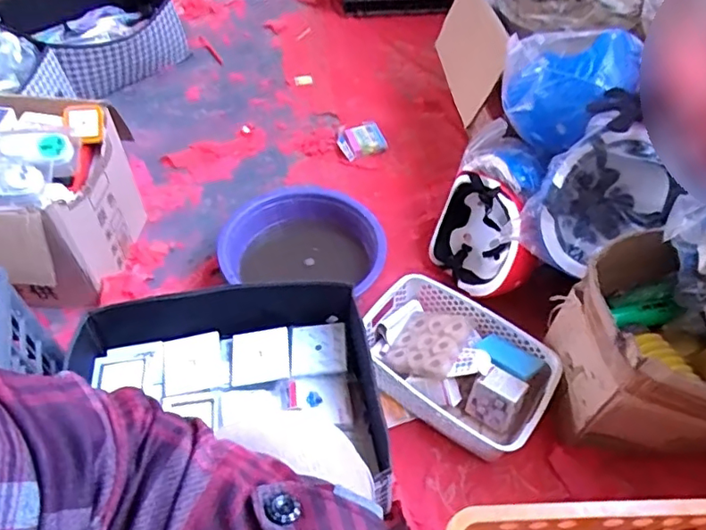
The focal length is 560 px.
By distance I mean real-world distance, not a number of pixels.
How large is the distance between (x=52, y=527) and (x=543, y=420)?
72.2 cm

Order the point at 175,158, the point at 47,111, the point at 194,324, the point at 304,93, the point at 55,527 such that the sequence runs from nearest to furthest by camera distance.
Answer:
1. the point at 55,527
2. the point at 194,324
3. the point at 47,111
4. the point at 175,158
5. the point at 304,93

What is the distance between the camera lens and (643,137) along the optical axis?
78.6 centimetres

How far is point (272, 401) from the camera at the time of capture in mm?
847

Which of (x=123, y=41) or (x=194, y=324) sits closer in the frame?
(x=194, y=324)

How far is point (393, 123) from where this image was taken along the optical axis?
1429 mm

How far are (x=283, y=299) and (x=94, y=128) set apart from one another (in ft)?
1.641

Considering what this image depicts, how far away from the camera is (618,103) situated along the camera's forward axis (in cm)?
81.0

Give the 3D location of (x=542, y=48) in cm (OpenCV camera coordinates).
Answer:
(28.9, -33.1, 85.5)

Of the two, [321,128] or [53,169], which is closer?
[53,169]

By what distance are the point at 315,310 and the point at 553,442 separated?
40.7 centimetres

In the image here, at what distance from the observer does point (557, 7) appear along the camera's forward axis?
3.663 ft

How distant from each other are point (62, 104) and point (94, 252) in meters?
0.280

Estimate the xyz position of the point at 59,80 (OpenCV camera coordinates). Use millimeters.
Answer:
(-729, -457, 1382)

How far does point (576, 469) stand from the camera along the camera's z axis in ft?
2.760

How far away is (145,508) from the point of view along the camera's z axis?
28.6 cm

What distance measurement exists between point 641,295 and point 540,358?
0.175 m

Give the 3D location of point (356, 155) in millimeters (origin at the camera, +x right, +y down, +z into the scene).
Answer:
(8, -259, 1323)

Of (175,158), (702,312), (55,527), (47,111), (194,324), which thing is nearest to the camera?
(55,527)

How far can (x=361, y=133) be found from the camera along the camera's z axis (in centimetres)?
134.6

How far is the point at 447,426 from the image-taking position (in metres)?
0.827

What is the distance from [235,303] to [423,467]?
1.246ft

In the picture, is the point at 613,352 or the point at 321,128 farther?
the point at 321,128
